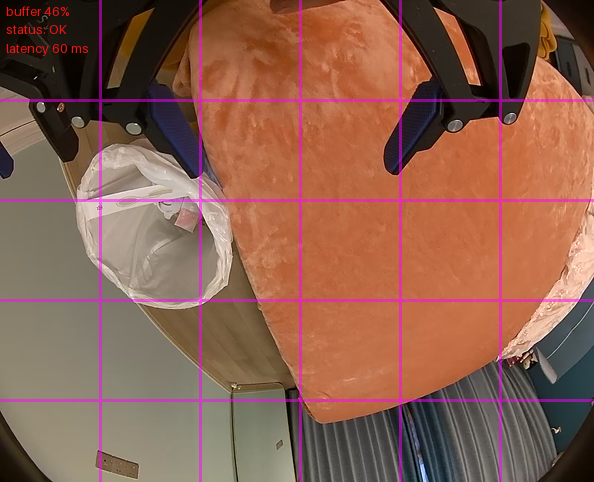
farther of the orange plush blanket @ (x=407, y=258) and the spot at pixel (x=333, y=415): the spot at pixel (x=333, y=415)
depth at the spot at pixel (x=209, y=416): 121.8 cm
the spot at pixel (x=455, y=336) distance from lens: 57.6 cm
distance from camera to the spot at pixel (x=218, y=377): 154.6 cm
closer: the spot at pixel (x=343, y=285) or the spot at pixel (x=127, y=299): the spot at pixel (x=343, y=285)
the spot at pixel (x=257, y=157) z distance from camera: 23.7 cm
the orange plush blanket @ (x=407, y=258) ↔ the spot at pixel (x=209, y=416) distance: 173.5 cm
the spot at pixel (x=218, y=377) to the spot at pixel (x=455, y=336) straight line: 171.0 cm
